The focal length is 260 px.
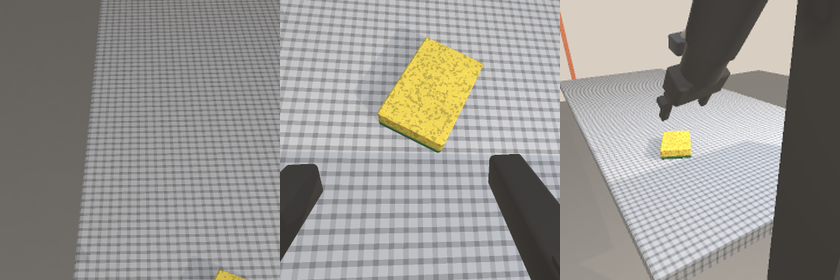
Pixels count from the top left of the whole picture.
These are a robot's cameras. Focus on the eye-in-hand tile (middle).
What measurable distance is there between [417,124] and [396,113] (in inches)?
0.93

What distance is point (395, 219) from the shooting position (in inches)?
9.58

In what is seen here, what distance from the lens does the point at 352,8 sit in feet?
1.087

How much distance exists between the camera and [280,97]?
277 mm

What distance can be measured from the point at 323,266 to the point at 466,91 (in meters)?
0.212

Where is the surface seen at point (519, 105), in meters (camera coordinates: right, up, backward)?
(0.118, 0.041, -0.303)

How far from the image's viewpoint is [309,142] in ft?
0.861

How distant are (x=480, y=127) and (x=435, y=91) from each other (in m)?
0.065

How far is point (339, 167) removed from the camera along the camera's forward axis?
25.6cm

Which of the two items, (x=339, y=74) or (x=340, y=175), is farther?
(x=339, y=74)

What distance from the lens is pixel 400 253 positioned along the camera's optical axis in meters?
0.233

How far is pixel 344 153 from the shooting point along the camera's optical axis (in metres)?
0.262

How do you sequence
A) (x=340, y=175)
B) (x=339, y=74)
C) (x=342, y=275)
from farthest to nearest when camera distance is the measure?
(x=339, y=74) > (x=340, y=175) > (x=342, y=275)

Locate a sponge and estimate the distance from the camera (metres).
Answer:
(430,94), 0.266 metres

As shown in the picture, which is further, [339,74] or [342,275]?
[339,74]

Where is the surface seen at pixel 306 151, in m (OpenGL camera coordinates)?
(-0.112, -0.011, -0.259)

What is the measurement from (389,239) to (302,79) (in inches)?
7.62

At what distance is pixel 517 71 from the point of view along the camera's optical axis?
32.1 centimetres
